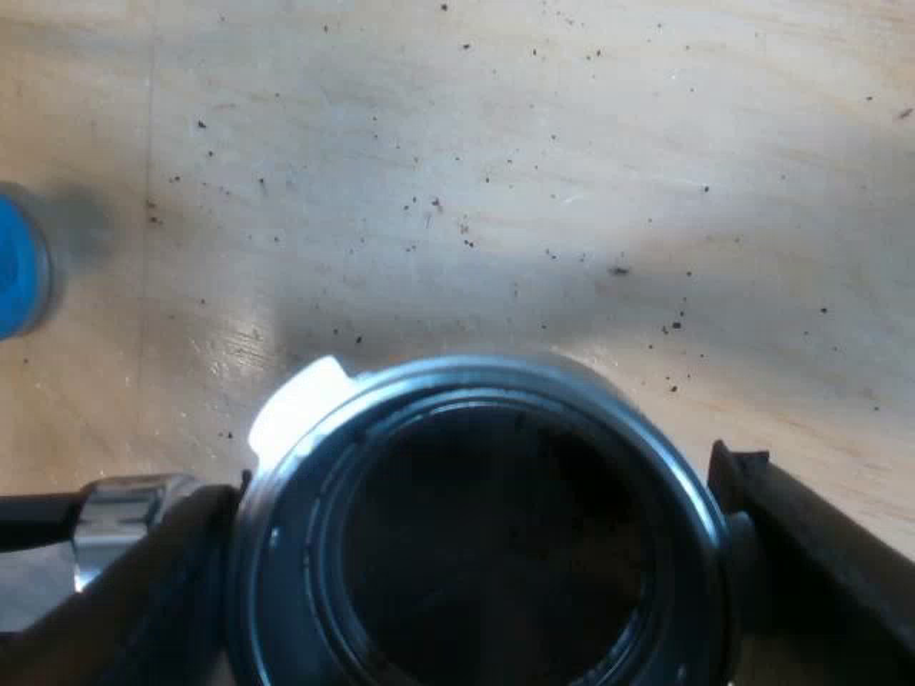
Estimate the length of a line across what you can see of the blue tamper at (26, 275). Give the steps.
Actual span ≈ 3.8 cm
Edges: (26, 213), (26, 330)
Apparent span = 330 - 213 = 117 px
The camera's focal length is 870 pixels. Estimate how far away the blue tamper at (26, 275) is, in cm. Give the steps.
Distance = focal length * actual span / apparent span = 870 * 3.8 / 117 = 28.3 cm
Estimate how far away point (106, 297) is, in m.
0.28
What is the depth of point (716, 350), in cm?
21.6
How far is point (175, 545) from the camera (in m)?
0.09
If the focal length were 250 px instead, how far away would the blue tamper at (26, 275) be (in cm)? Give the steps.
Distance = focal length * actual span / apparent span = 250 * 3.8 / 117 = 8.1 cm
